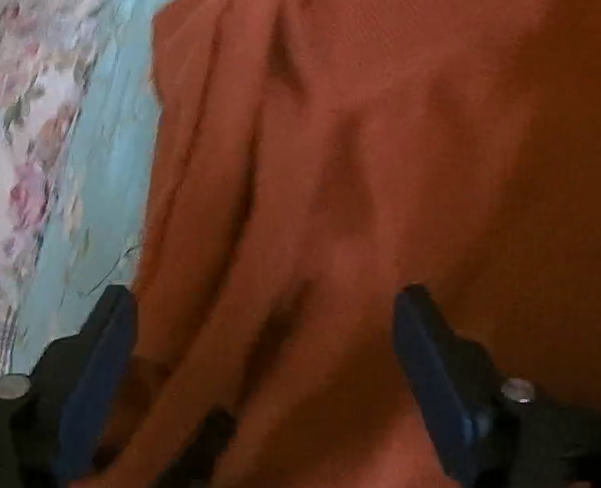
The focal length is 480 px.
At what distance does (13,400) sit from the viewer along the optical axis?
0.239ft

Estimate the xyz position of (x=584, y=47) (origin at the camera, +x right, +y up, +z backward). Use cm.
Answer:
(8.3, 5.2, -11.2)

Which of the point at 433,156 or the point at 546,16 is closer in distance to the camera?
the point at 546,16

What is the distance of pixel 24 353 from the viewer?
1.936 feet

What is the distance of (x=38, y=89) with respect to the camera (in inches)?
22.80

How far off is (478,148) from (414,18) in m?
0.056

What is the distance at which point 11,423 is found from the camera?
68 millimetres

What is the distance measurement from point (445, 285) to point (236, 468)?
0.334 ft

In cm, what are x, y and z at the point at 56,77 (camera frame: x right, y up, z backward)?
(-33.9, 22.5, -58.2)

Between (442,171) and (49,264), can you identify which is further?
(49,264)

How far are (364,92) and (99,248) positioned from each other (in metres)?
0.365

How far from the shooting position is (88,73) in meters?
0.569

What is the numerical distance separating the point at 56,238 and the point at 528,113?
0.601 meters

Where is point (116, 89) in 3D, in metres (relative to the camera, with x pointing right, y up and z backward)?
(-0.199, 0.164, -0.476)

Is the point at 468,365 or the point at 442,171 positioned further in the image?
the point at 442,171

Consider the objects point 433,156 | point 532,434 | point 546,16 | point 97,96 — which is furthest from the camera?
point 97,96

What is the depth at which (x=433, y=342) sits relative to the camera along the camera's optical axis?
97mm

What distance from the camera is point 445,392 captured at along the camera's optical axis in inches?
3.45

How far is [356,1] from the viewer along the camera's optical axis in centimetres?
17.4

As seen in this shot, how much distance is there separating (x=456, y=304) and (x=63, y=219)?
0.566m

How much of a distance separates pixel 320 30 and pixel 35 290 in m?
0.597

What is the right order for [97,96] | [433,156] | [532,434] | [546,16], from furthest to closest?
[97,96] → [433,156] → [546,16] → [532,434]

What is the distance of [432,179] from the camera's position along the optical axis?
150 millimetres
